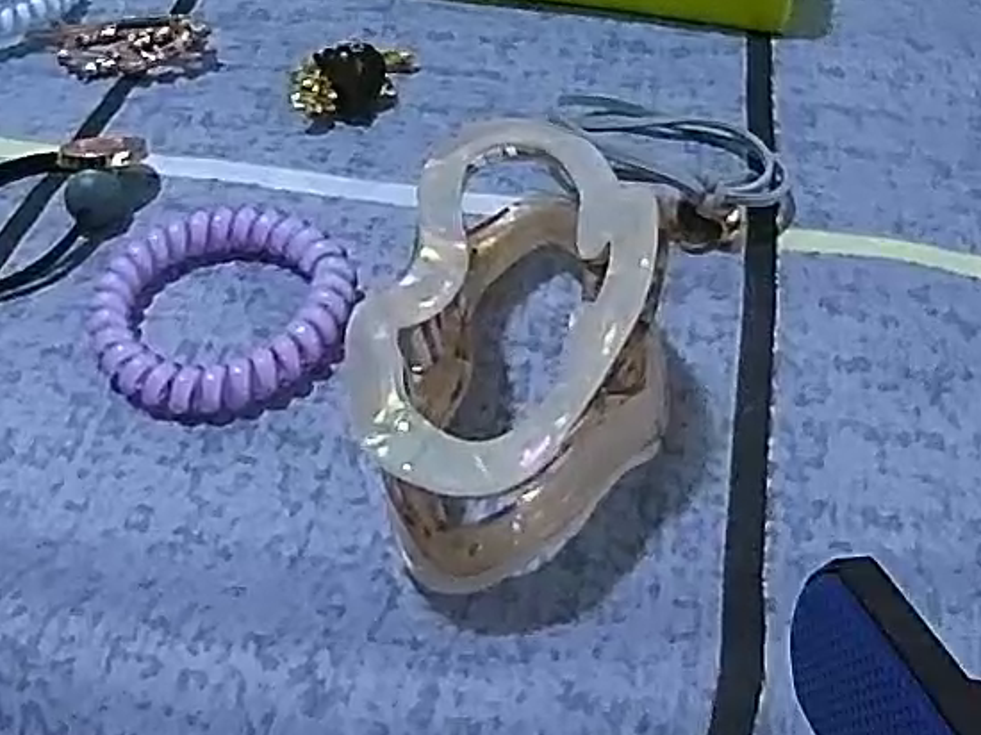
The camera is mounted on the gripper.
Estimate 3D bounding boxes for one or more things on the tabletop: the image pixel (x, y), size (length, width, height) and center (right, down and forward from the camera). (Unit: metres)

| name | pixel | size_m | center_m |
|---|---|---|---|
| clear plastic hair claw | [468, 516] | [0.093, 0.046, 0.034] | [0.008, -0.006, 0.187] |

